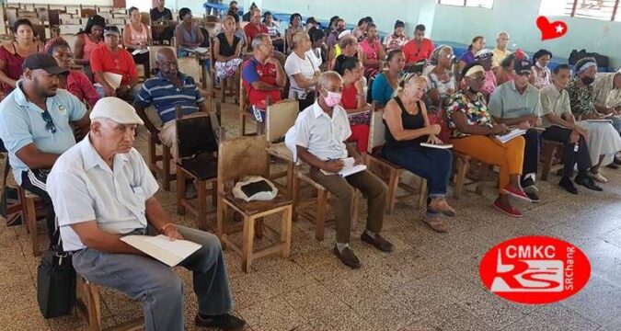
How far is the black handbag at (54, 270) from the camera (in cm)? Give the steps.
Edges: (56, 232), (56, 317)
True span ≈ 36.1 cm
Span in the image = 317 - 232 = 85 px
Focal length ≈ 490 px
Distance = focal length · true span / span in the image = 490 · 36.1 / 85 = 208.1 cm
